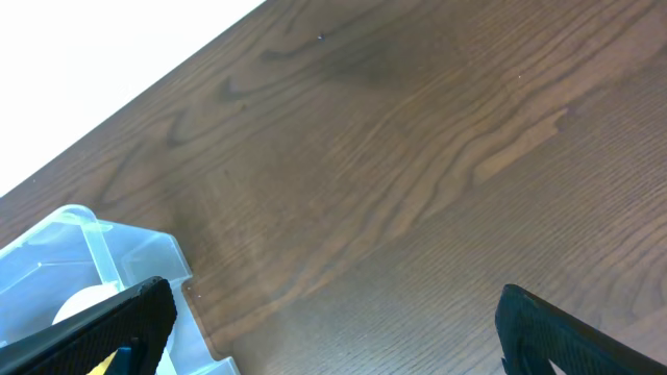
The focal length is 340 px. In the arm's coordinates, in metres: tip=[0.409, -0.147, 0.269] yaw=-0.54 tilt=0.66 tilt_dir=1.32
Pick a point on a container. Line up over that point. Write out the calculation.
Container: at (79, 251)
Spot straight below the gripper: (387, 268)
Offset right in the image ≈ -0.321 m
Offset up in the image ≈ 0.015 m
Image right, in the arm's axes = (cos(yaw), sin(yaw)) = (cos(-0.54), sin(-0.54)) = (0.858, -0.514)
Image up, in the arm's axes = (-sin(yaw), cos(yaw)) = (0.514, 0.858)
Move = offset right × image right + offset up × image up = -0.321 × (0.858, -0.514) + 0.015 × (0.514, 0.858) = (-0.268, 0.178) m
Target = tip + move = (0.409, -0.147) + (-0.268, 0.178) = (0.141, 0.031) m
Distance to move = √((-0.268)² + 0.178²) = 0.322 m
Lined up already (within 0.02 m)? 0.322 ≥ 0.02, so no
